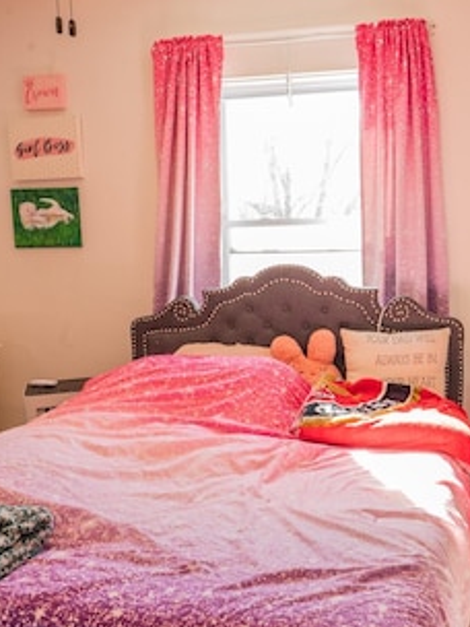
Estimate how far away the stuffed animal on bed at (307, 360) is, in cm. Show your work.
Edge pixels: (269, 352), (337, 352)
Real size ≈ 30.6 cm
Size in pixels = 337 - 269 = 68 px
Focal length ≈ 750 px
Depth = focal length · real size / size in pixels = 750 · 30.6 / 68 = 337.5 cm
